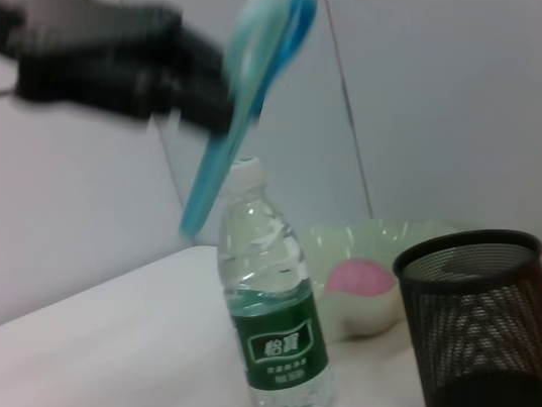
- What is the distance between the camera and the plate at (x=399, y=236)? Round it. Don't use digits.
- sixty-two centimetres
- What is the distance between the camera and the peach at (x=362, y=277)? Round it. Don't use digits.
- forty-nine centimetres
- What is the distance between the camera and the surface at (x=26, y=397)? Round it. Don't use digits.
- fifty-seven centimetres
